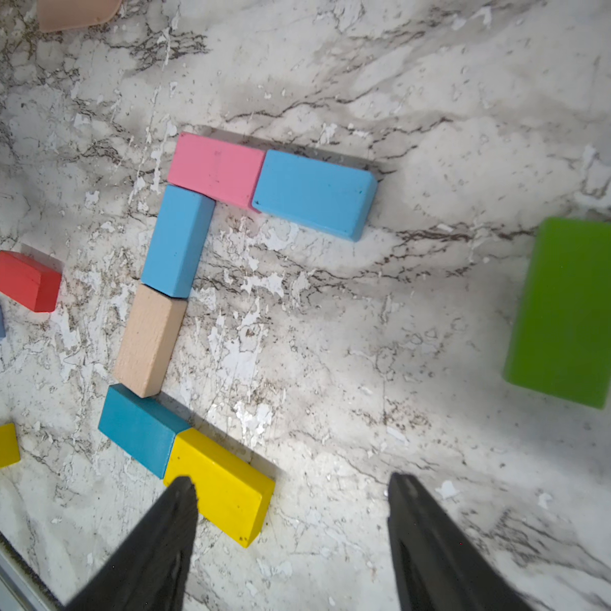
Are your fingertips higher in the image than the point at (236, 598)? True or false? true
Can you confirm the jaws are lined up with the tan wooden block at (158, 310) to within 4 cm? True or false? false
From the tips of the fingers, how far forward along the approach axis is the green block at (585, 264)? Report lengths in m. approx. 0.053 m
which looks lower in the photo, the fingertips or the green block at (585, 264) the fingertips
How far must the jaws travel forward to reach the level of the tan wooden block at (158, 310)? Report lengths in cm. approx. 11.7 cm
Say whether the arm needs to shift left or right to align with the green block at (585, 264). right
